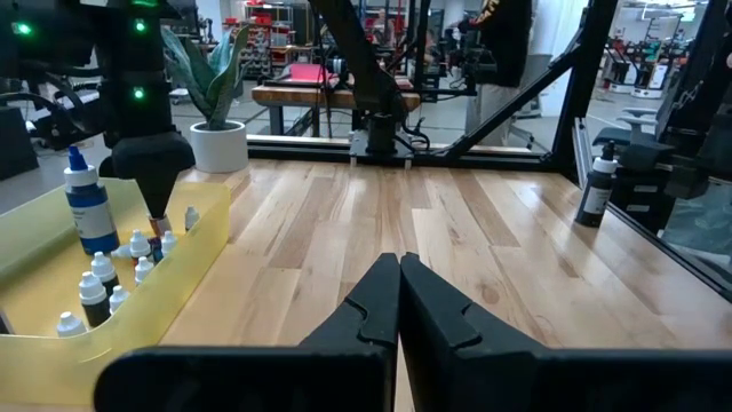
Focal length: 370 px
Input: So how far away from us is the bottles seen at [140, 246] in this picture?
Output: 39.6cm
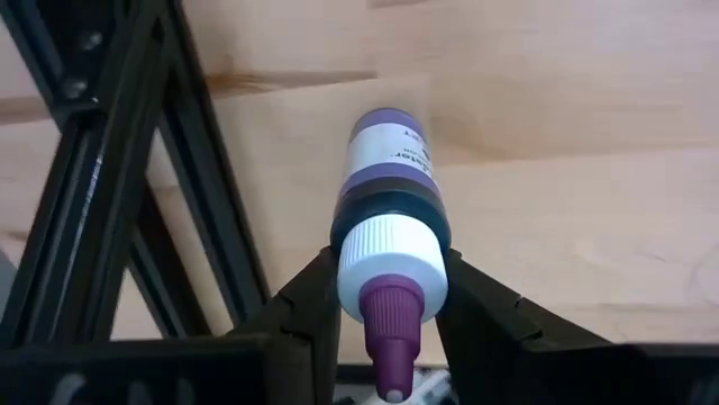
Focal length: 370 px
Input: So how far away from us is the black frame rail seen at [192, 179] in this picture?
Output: 17.8cm
